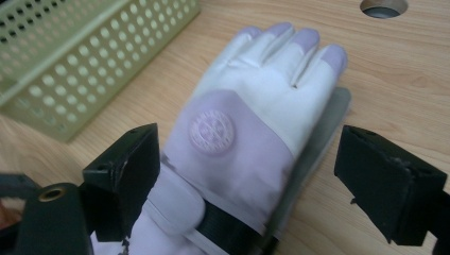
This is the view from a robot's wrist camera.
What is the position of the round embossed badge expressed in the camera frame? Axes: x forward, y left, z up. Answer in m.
(0.144, 0.008, 0.001)
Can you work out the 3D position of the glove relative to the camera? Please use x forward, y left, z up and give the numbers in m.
(0.151, -0.017, 0.008)
